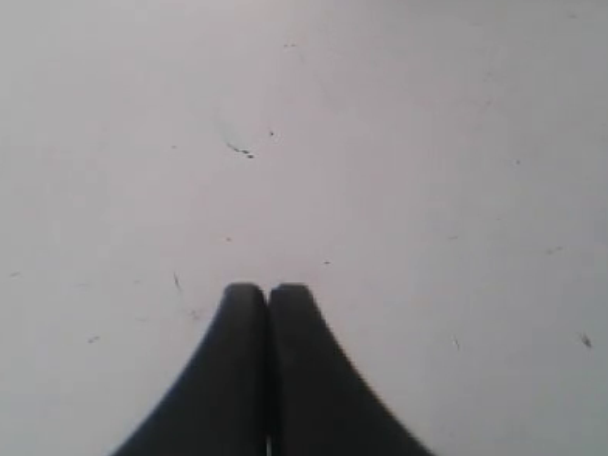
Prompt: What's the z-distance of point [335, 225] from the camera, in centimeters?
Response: 28.6 centimeters

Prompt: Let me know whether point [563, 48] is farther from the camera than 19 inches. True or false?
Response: False

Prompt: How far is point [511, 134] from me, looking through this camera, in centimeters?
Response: 31.7 centimeters

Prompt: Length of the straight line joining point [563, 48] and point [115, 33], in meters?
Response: 0.216 meters

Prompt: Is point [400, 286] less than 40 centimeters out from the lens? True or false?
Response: True

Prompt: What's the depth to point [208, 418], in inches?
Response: 3.2 inches

